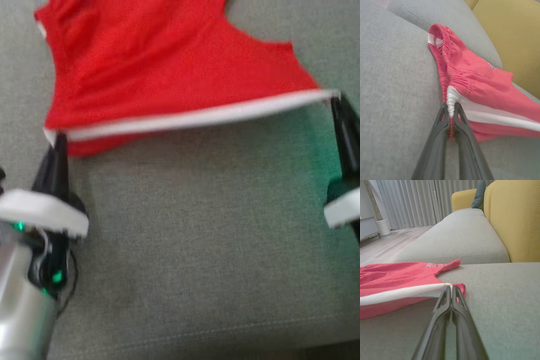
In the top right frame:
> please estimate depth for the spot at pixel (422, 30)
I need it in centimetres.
Approximately 26.0 cm
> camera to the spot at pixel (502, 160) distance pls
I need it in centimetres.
Approximately 14.1 cm
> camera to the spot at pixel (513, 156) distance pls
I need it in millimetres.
Approximately 155 mm
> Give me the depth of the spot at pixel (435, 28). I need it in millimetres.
Approximately 208 mm
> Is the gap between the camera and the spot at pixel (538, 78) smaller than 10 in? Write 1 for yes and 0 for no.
0
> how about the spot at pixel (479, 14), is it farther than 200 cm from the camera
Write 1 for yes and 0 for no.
0
